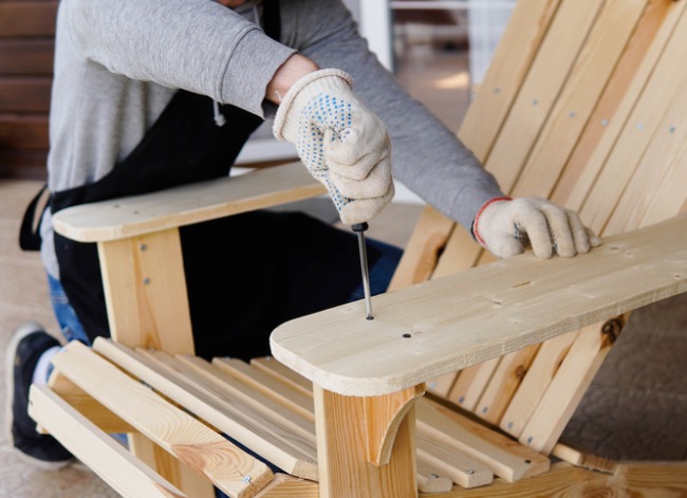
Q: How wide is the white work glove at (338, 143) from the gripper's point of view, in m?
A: 0.10 m
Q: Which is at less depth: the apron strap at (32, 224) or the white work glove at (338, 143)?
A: the white work glove
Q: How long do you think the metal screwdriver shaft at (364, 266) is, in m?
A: 0.11 m
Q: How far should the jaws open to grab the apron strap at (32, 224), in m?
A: 0.03 m
